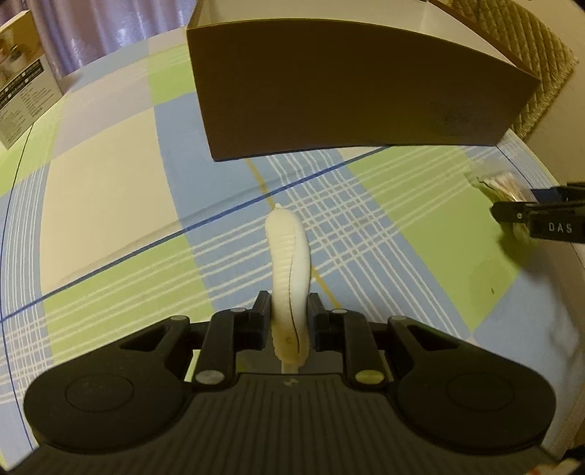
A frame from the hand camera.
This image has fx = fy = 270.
closer one (pixel [59, 190], pixel [240, 335]) = pixel [240, 335]
camera depth of pixel [155, 229] = 19 centimetres
the big open brown cardboard box at [347, 95] depth estimate = 18 centimetres
